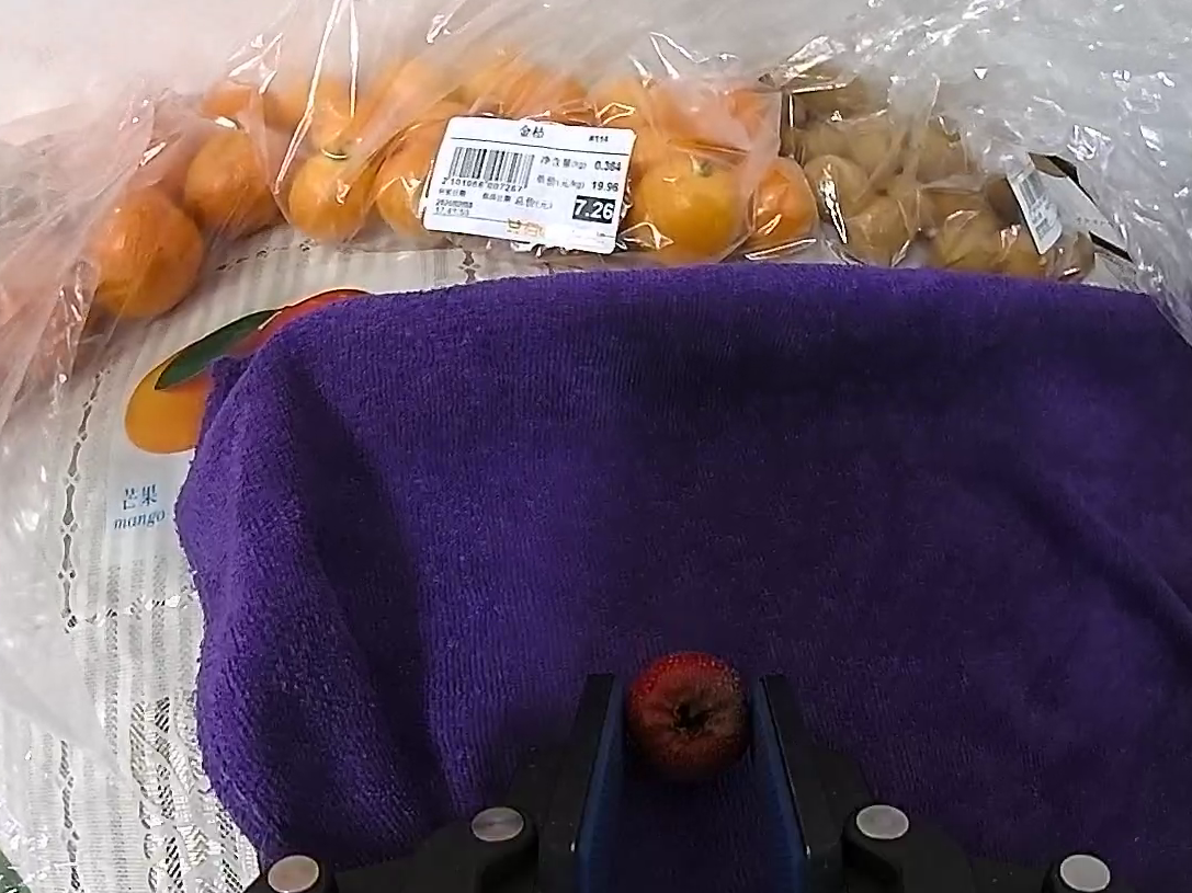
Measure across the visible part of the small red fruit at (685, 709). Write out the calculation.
Actual size ~ 2.4 cm
Opposite edges: (675, 653), (698, 780)
Apparent size = sqrt((698 - 675)**2 + (780 - 653)**2) = 129 px
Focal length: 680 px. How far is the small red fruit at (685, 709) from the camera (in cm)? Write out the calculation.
Depth = focal length * actual size / apparent size = 680 * 2.4 / 129 = 12.7 cm
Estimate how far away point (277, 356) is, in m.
0.116
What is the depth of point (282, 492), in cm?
10.5
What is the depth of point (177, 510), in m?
0.123
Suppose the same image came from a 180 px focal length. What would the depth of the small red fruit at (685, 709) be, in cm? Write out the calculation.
Depth = focal length * actual size / apparent size = 180 * 2.4 / 129 = 3.3 cm
